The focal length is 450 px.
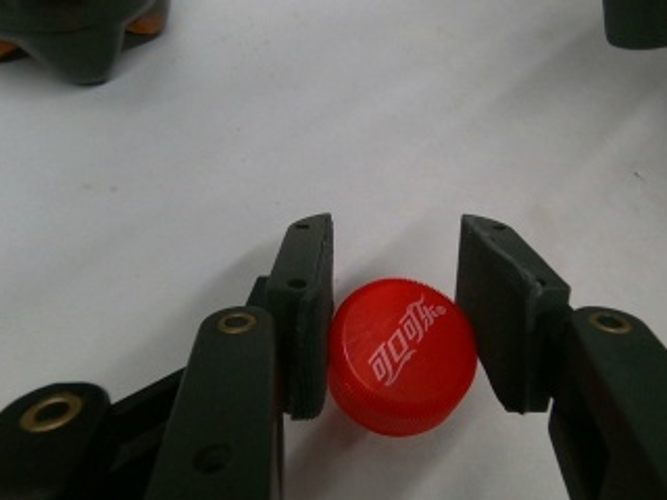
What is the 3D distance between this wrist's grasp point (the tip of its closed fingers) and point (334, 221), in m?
0.03

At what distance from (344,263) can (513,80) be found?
10.5cm

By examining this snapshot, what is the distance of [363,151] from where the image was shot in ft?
0.45

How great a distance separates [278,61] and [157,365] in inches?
3.82

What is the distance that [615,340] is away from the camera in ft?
0.22

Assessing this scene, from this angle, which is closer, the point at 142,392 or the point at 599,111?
the point at 142,392

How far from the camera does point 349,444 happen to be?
0.10 metres

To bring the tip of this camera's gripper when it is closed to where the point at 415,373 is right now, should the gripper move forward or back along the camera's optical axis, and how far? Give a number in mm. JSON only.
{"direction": "back", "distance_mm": 26}

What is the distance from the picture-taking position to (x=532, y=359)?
0.254ft

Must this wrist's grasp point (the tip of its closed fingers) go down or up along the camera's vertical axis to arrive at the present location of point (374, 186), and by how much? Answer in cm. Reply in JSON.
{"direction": "up", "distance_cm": 2.1}

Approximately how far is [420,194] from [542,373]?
7.0 centimetres

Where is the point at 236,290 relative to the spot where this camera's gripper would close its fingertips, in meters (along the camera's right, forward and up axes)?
(-0.041, 0.003, -0.008)

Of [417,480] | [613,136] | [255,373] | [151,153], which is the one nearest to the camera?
[255,373]

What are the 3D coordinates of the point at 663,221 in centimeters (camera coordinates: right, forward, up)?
(11.5, 14.9, 1.0)

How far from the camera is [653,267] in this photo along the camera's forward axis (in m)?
0.14

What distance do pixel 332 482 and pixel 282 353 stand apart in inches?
1.59

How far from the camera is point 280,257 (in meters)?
0.09

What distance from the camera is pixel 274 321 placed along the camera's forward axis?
76mm

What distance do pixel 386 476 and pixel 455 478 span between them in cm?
1.7

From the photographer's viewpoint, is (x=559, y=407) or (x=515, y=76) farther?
(x=515, y=76)

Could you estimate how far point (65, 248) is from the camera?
11.0 centimetres

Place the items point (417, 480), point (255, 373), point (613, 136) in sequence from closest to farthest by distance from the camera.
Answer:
point (255, 373) → point (417, 480) → point (613, 136)

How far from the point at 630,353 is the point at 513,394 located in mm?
24

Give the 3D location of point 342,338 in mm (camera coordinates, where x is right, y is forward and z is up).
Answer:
(2, 88, -17)

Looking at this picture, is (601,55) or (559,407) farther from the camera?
(601,55)

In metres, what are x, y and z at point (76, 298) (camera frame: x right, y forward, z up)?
(-0.058, 0.106, -0.011)

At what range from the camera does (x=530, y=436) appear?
0.11m
